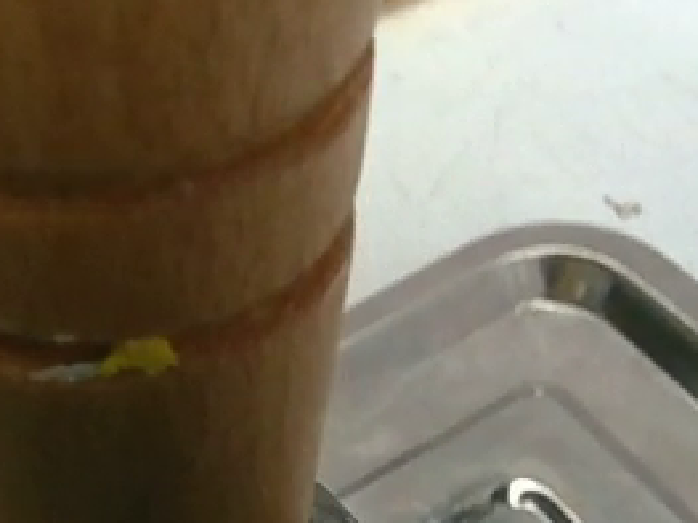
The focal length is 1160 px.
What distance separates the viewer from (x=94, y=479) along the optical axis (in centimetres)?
6.0

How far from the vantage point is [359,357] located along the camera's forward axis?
0.312m

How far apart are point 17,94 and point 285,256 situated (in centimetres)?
1.6

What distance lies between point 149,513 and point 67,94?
0.028 m

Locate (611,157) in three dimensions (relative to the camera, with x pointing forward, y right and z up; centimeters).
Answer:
(35.5, 7.5, 3.0)

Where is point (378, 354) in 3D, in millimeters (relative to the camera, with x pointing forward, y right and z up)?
(311, 7, -25)

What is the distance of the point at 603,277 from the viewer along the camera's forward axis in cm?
31.9

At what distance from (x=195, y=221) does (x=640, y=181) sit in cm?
31.1

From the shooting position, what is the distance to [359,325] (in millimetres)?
318

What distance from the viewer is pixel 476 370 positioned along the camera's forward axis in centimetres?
30.6

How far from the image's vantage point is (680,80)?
37.5 centimetres

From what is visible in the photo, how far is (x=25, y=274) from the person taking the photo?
5.0cm

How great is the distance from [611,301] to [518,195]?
5.0cm

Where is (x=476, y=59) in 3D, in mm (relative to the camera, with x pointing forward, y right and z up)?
(397, 40, 66)

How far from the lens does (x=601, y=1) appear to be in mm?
410

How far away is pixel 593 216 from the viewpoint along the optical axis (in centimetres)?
33.9

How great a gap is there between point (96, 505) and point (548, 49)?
352 mm
